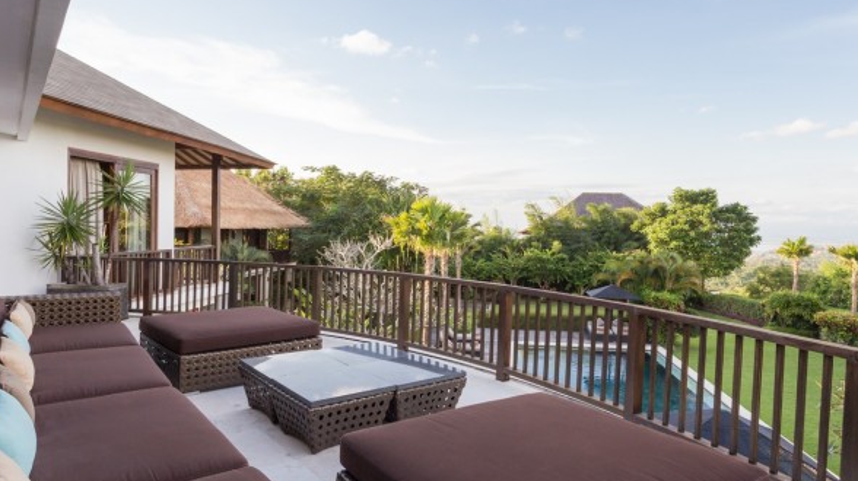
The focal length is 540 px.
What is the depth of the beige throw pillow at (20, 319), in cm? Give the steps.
Endpoints: (12, 304), (34, 327)
Actual span: about 20.3 cm
Span in pixels = sqrt((34 - 12)^2 + (327 - 304)^2) = 32 px
Depth = focal length * actual span / span in pixels = 540 * 20.3 / 32 = 342.6 cm
